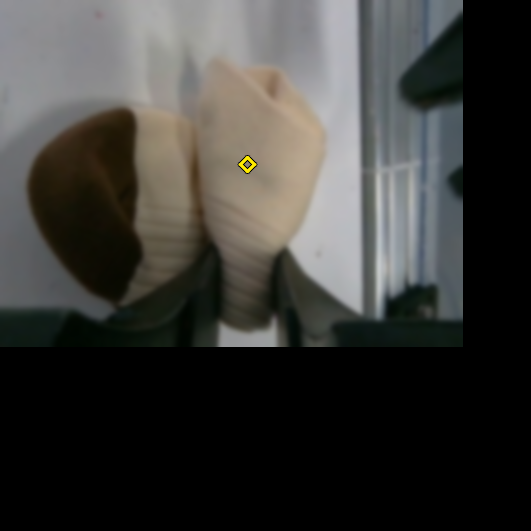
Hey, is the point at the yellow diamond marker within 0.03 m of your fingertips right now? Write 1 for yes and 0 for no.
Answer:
0
